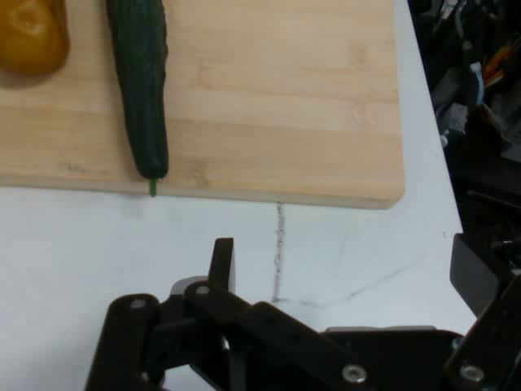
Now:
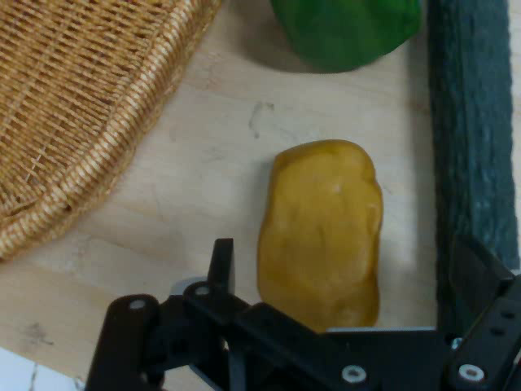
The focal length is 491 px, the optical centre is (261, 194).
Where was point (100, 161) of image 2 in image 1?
out of view
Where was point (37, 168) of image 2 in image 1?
out of view
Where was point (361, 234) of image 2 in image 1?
out of view
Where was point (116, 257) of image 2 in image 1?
out of view
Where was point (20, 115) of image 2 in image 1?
out of view
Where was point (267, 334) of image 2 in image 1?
on the gripper
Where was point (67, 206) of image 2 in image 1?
out of view
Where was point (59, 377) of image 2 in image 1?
out of view
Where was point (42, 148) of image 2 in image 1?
out of view
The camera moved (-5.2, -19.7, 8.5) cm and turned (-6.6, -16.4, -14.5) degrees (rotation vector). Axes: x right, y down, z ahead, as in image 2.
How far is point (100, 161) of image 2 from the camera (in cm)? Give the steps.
In image 1: out of view, so can't triangulate
Estimated depth ≈ 18.9 cm
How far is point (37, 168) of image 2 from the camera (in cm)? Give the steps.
In image 1: out of view, so can't triangulate
Estimated depth ≈ 26.7 cm
